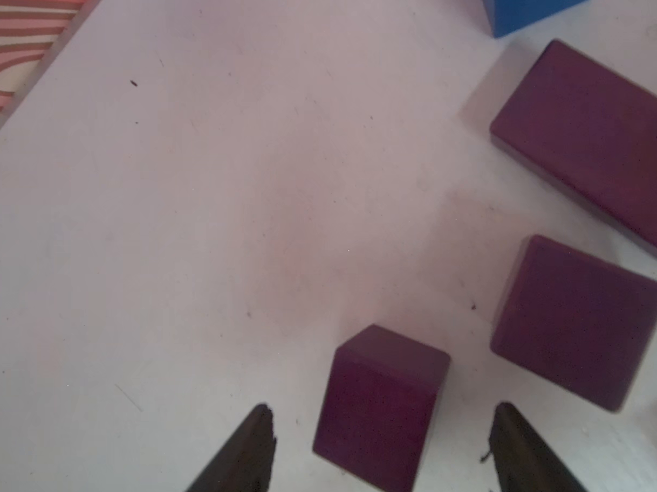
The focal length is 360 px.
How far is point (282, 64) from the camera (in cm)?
15.0
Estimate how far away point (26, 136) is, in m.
0.203
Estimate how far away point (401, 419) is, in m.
0.098
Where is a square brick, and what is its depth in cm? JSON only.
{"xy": [579, 324], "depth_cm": 8.5}
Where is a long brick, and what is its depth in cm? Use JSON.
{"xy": [630, 149], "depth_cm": 9.4}
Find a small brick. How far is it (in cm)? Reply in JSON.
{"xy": [379, 432], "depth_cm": 10.1}
